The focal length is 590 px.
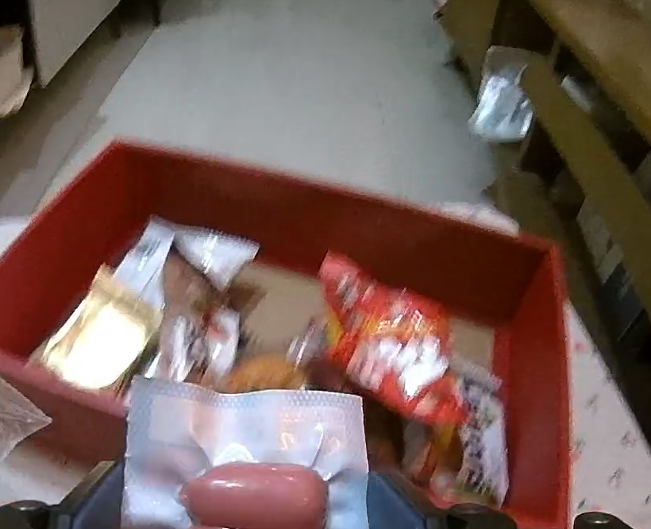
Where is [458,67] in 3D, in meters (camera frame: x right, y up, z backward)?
(0.382, 0.555, -1.579)

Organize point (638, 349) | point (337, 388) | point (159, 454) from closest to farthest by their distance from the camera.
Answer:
point (159, 454)
point (337, 388)
point (638, 349)

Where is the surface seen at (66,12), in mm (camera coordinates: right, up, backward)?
(-498, 526, -1036)

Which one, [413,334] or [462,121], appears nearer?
[413,334]

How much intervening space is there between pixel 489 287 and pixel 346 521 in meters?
0.255

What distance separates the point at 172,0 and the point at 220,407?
76.91 inches

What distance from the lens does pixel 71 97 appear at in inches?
46.07

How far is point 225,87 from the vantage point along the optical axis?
4.180 ft

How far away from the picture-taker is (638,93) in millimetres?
485

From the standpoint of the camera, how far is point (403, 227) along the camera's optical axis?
0.353 metres

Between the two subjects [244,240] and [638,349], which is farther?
[638,349]

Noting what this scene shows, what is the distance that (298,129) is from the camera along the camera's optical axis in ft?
3.798

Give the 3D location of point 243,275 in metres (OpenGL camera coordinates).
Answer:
(-0.053, -0.007, -0.378)

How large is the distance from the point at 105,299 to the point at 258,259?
0.123m

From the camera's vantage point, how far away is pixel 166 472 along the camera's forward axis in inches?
5.15

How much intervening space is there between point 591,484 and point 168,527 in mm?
266

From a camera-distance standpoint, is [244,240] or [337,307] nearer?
[337,307]

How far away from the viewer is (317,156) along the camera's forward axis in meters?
1.083

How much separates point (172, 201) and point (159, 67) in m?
1.092

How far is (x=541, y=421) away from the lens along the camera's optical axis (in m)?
0.266

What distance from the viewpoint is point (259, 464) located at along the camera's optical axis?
0.442 ft

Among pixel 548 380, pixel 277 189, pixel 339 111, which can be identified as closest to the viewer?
pixel 548 380

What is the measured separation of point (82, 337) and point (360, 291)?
138 mm
